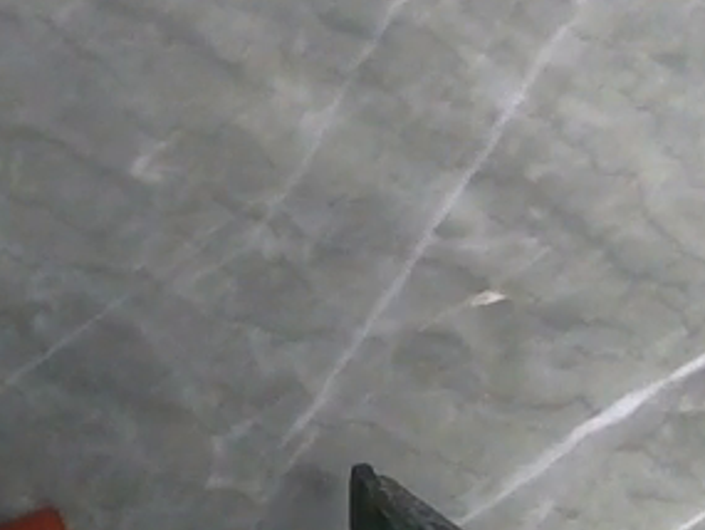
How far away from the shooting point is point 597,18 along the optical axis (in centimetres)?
15.8

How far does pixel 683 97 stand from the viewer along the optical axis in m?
0.167

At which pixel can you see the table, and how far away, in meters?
(483,137), 0.158 meters

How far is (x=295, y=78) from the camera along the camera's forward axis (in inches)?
5.71

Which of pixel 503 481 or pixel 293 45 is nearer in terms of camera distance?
pixel 293 45

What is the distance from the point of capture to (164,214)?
14.4 cm

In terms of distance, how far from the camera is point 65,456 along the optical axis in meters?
0.150

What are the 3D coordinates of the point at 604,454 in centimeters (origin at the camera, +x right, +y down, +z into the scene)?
(4.1, 3.2, 18.5)

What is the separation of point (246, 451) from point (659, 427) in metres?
0.071

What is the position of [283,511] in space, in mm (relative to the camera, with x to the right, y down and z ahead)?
(-11, 39, 167)

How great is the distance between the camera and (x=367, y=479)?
0.152 meters

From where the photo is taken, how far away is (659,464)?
0.190 metres

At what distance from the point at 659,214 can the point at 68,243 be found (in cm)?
8.9

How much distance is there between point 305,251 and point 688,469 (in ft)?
0.272

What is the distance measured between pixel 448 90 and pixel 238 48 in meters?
0.031

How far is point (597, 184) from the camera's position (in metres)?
0.167

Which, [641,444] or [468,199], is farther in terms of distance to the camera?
[641,444]
